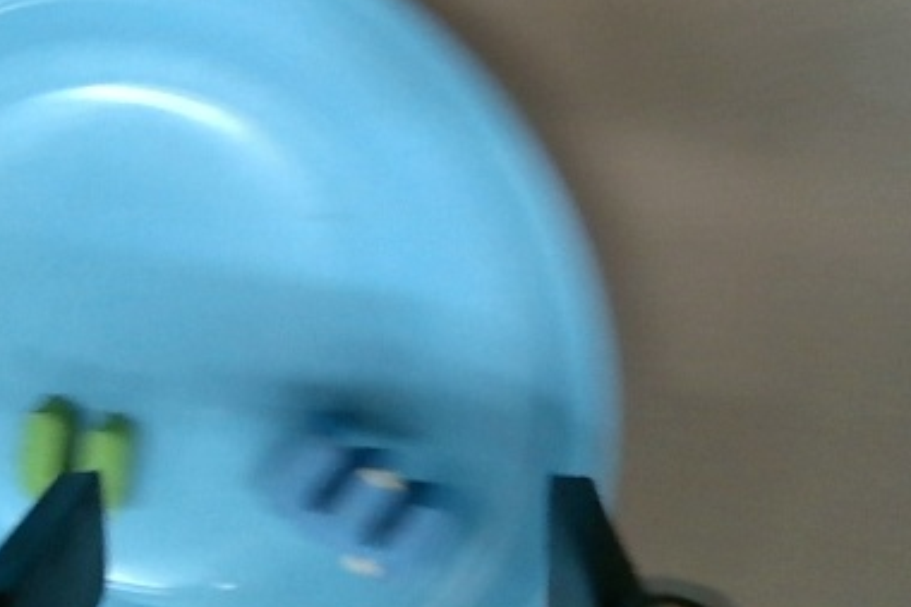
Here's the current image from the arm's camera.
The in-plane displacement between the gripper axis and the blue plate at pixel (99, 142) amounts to 49 mm to the left and 69 mm up.
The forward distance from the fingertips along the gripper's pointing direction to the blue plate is 36 mm.
